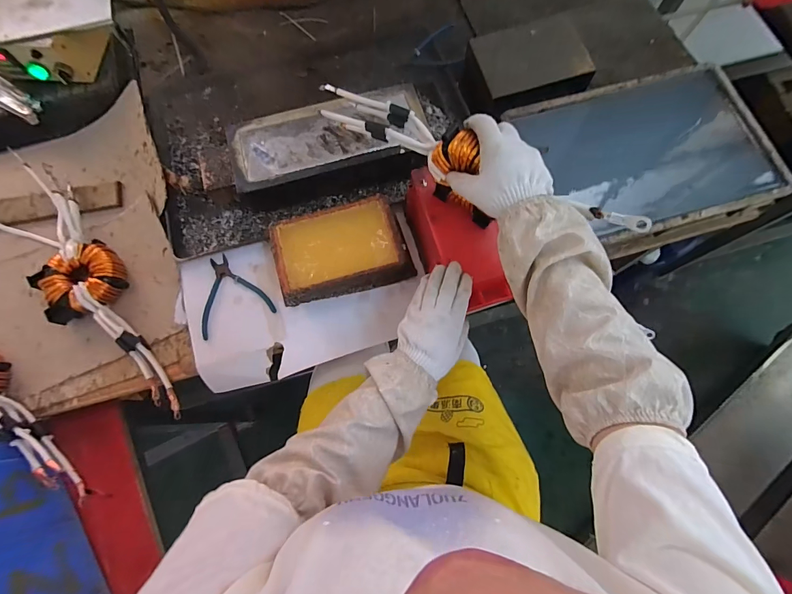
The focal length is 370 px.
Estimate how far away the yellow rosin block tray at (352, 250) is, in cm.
63.6
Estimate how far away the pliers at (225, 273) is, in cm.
64.6
